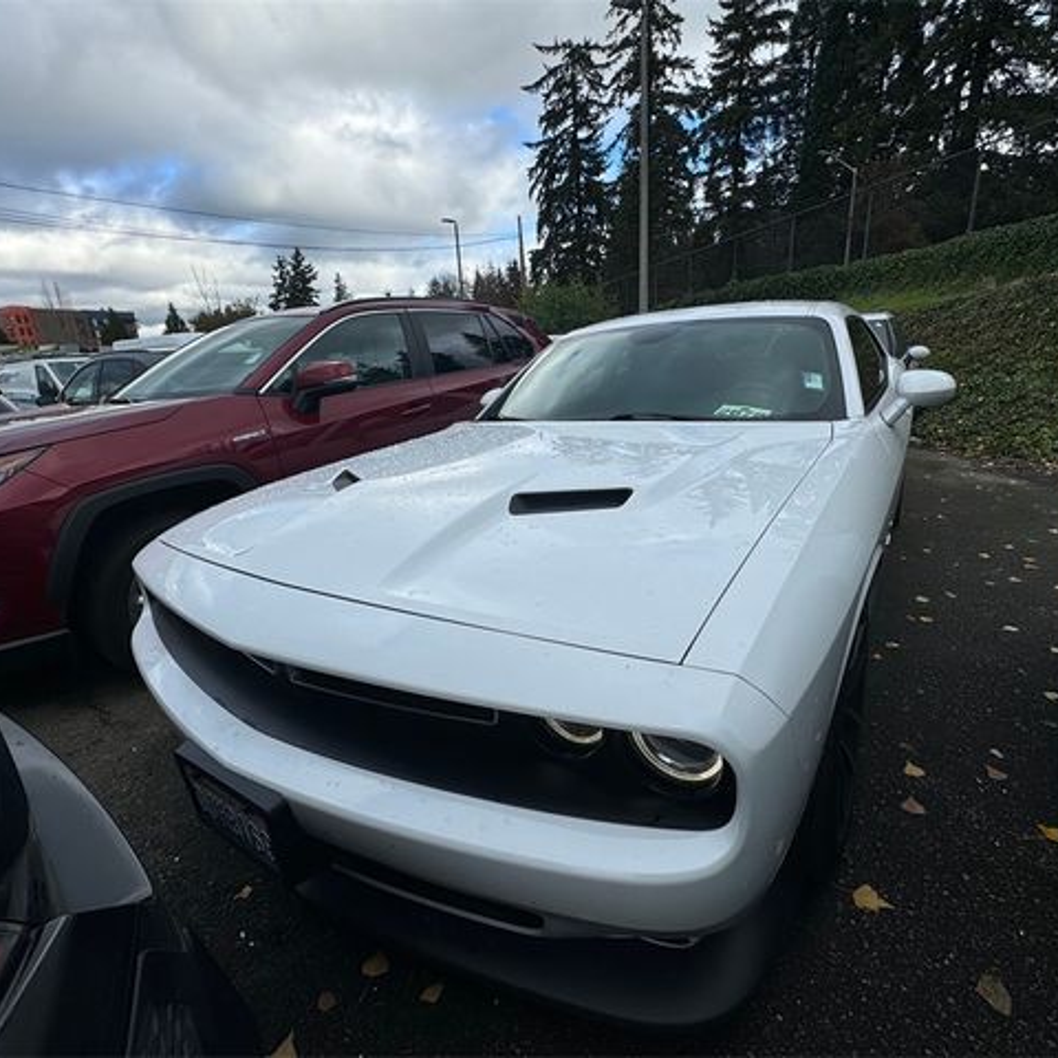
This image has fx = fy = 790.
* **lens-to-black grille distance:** 194 centimetres
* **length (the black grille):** 140 centimetres
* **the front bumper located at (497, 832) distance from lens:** 169 centimetres
